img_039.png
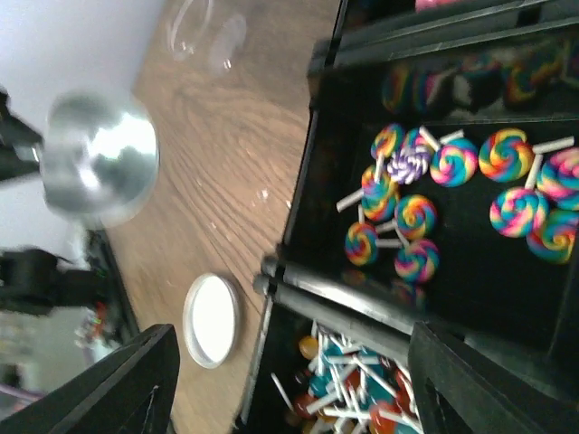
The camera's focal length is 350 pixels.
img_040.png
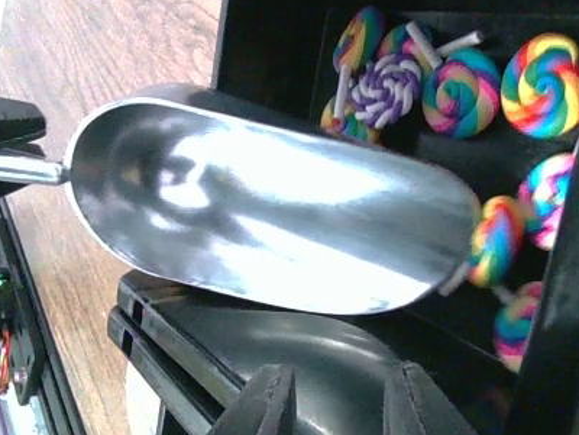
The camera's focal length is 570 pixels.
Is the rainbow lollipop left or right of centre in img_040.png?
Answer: right
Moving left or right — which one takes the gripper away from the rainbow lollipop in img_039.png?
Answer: left
